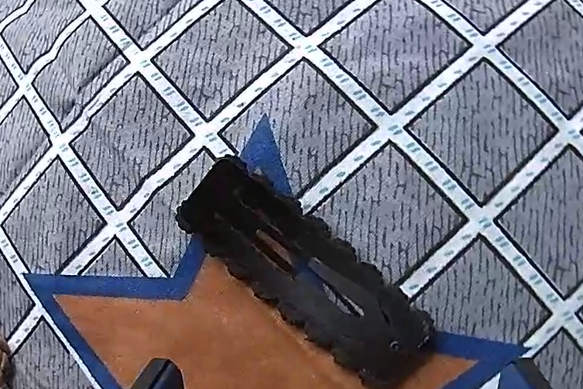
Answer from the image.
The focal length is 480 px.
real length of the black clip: 3.3 inches
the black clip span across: 1.1 inches
